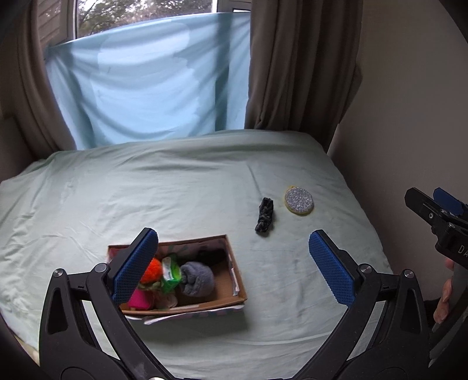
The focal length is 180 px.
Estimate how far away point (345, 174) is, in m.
0.836
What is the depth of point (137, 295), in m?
0.319
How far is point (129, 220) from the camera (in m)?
0.507
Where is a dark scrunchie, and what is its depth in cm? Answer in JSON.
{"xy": [265, 216], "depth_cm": 52.5}
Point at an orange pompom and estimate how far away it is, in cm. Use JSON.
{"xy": [152, 270], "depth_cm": 33.1}
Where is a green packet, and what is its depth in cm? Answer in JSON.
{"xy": [171, 273], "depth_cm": 37.1}
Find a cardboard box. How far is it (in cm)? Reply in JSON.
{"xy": [238, 288], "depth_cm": 33.3}
